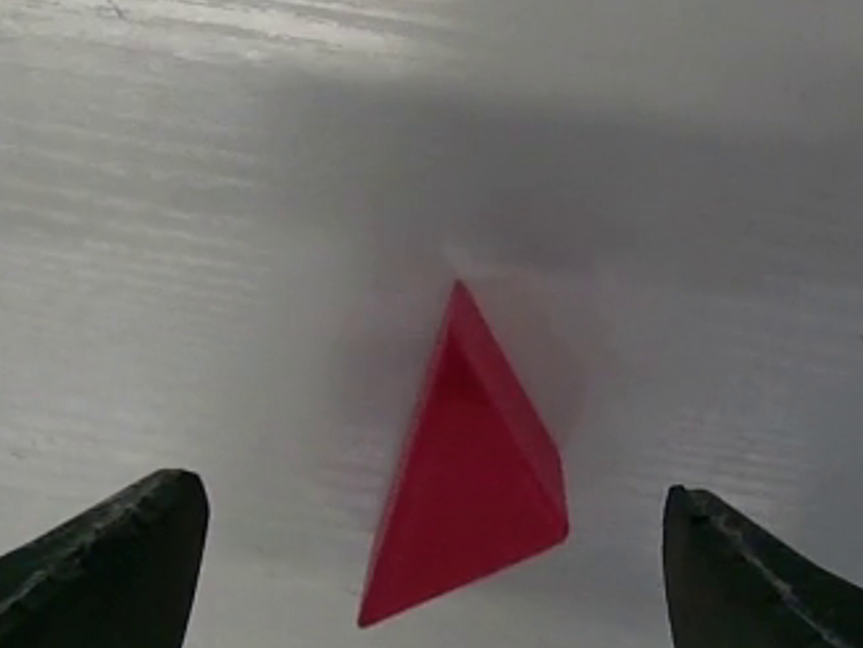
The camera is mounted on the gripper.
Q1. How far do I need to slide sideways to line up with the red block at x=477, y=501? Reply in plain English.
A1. Measured left/right from the fingertips, the red block at x=477, y=501 sits 0.7 centimeters right.

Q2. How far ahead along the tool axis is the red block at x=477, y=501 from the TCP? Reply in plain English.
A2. Looking down the gripper's axis, the fingertips are behind the red block at x=477, y=501 by 1.3 centimeters.

